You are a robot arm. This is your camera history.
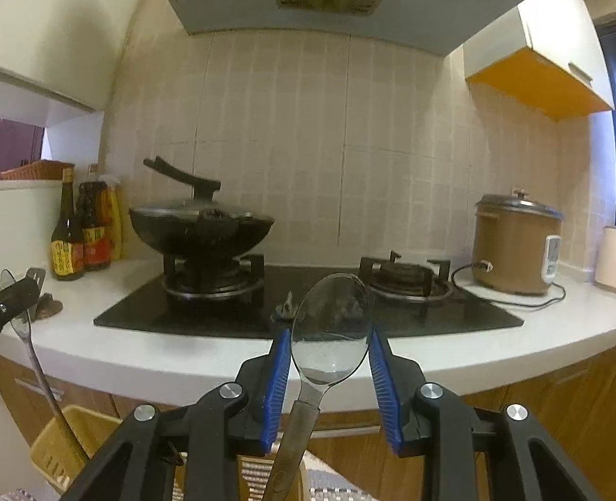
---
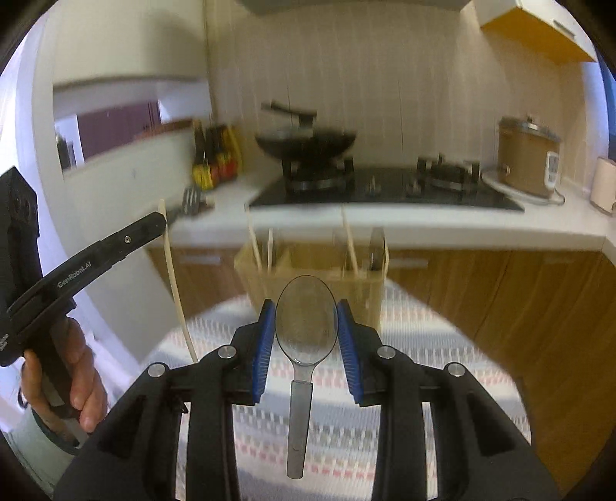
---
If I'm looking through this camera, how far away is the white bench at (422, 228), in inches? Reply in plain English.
Maybe 15.8 inches.

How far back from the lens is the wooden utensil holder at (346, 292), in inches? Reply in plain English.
10.1 inches from the camera.

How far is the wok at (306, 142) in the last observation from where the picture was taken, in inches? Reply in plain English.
That's 21.3 inches.

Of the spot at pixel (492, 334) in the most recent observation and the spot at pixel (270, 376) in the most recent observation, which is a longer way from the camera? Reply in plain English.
My answer is the spot at pixel (492, 334) in the most recent observation.

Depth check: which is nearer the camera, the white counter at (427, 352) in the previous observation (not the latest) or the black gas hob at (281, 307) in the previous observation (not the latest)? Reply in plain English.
The white counter is the nearer one.

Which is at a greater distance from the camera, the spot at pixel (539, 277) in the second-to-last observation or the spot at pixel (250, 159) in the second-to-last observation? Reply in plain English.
The spot at pixel (250, 159) in the second-to-last observation is the more distant one.

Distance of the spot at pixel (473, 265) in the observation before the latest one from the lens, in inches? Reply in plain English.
The depth is 26.7 inches.

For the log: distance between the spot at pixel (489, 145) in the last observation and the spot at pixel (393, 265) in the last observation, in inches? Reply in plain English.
Best guess: 32.3 inches.

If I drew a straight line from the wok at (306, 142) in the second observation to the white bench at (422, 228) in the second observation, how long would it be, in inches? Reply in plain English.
Roughly 13.4 inches in a straight line.

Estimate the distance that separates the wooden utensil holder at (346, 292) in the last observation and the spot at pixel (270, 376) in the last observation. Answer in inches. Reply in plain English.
Roughly 6.6 inches.

